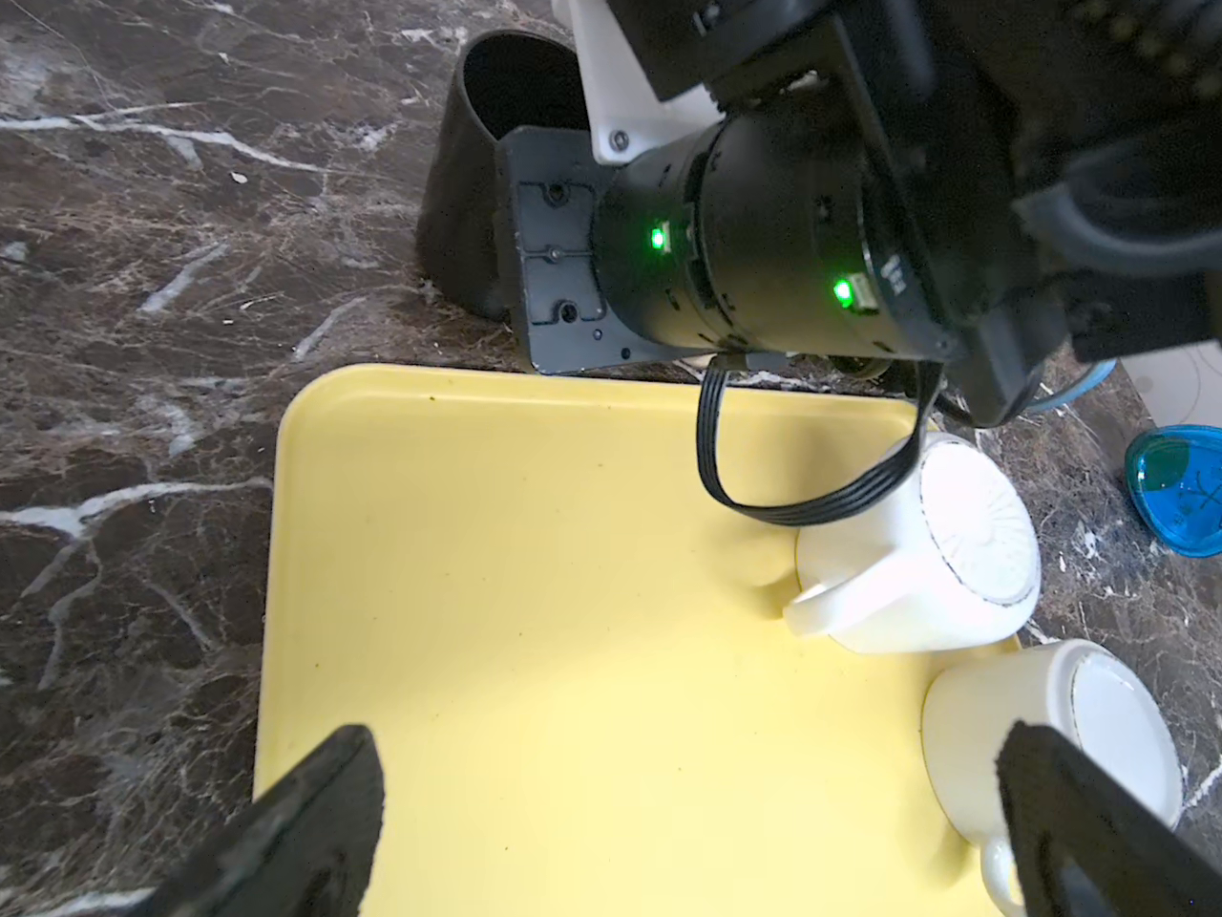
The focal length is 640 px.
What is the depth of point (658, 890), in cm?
24.5
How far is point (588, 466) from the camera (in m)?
0.309
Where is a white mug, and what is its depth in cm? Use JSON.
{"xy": [1062, 685], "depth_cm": 28.5}
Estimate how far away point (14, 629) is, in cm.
19.5
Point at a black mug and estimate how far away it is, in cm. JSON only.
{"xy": [457, 251], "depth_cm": 29.2}
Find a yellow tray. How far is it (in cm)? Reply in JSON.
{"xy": [661, 793], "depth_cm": 26.1}
